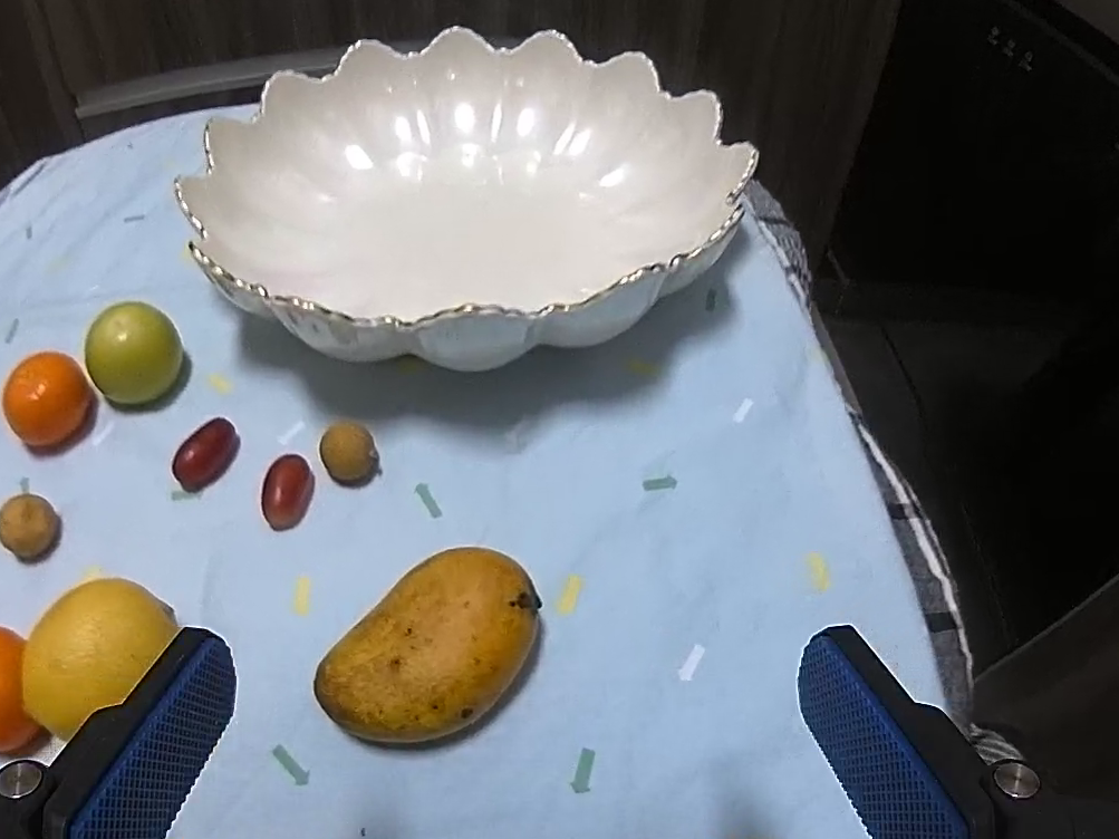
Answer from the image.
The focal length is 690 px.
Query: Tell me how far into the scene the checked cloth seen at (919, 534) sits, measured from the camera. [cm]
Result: 25.4 centimeters
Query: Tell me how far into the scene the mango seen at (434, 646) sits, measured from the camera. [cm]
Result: 19.3 centimeters
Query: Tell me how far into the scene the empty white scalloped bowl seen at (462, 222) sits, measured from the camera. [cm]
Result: 36.4 centimeters
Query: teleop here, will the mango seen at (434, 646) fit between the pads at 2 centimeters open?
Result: no
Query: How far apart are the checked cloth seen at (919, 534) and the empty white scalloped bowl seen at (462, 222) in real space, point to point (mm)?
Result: 278 millimeters
